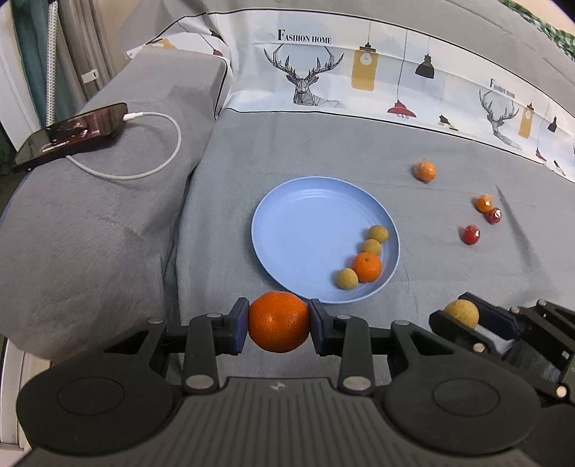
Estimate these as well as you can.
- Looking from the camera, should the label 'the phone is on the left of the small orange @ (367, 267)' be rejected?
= no
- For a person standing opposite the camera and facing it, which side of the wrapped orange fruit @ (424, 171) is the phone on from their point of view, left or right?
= right
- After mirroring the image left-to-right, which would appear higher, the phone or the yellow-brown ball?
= the phone
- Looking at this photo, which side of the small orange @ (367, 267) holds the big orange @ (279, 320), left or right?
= left
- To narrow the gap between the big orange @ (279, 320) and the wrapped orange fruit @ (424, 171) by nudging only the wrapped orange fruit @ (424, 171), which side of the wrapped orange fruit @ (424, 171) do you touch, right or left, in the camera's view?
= right
